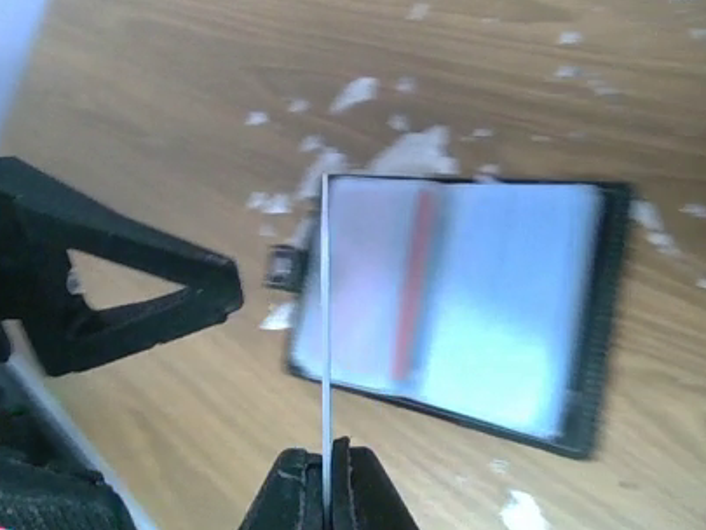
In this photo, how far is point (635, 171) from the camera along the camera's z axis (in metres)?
0.261

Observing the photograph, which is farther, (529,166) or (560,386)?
(529,166)

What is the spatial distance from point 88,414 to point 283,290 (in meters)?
0.198

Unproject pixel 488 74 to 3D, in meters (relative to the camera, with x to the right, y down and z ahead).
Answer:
(0.061, -0.086, 0.309)

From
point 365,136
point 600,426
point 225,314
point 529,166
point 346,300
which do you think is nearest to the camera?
point 225,314

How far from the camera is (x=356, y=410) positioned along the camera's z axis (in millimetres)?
321

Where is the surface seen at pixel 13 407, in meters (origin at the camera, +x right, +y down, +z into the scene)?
(-0.249, 0.104, 0.490)

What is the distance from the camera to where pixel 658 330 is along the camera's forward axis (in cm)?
24.7

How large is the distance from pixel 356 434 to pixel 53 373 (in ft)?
0.500

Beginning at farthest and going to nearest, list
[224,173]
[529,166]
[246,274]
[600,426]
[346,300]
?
[224,173] > [246,274] > [346,300] > [529,166] > [600,426]

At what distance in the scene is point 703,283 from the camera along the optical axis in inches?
9.48

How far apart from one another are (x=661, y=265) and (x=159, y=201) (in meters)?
0.314

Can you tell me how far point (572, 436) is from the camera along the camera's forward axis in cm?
25.4

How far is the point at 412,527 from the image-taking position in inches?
2.72

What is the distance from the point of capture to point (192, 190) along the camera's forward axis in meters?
0.428

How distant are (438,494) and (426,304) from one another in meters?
0.079

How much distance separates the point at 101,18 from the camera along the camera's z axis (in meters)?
0.543

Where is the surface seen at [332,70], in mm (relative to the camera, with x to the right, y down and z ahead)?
(-12, -106, 370)

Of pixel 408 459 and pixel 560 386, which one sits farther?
pixel 408 459

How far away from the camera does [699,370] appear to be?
9.33 inches

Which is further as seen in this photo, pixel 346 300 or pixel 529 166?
pixel 346 300

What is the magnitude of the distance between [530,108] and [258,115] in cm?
17.1

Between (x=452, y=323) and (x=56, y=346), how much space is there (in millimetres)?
156
